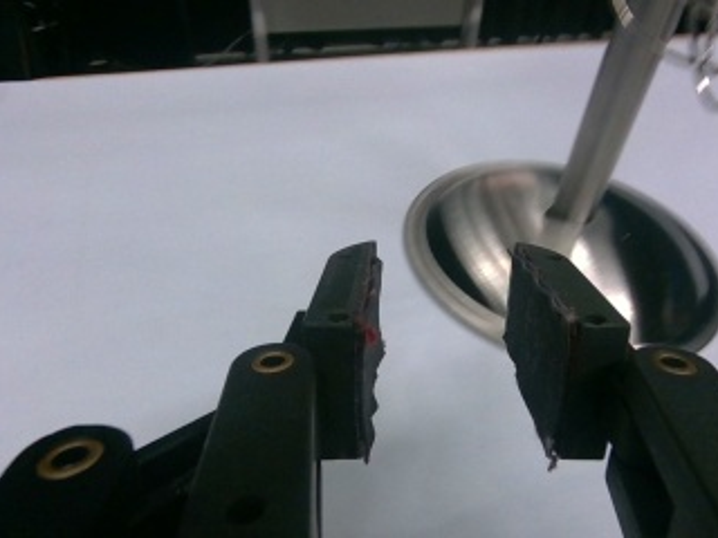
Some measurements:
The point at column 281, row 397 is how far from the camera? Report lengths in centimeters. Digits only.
6.4

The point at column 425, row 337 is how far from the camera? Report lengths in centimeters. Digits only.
18.7

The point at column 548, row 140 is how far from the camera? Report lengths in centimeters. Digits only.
30.4

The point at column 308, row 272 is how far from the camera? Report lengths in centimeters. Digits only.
21.4

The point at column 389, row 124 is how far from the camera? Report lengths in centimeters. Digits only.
31.3

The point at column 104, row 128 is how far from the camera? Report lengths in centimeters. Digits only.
30.1

